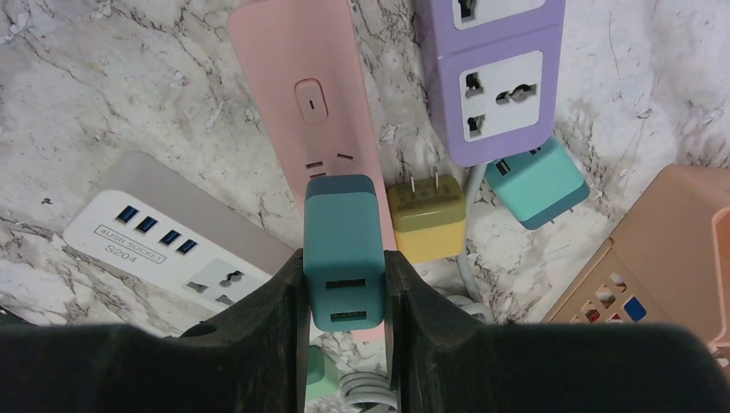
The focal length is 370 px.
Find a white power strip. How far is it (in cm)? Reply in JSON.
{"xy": [153, 227], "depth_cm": 17.9}
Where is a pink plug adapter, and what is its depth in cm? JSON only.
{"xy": [293, 34], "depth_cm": 13.2}
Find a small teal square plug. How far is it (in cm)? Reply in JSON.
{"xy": [535, 180], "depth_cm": 19.4}
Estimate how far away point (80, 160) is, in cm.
18.3
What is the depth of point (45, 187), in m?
0.191
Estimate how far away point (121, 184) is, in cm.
16.8
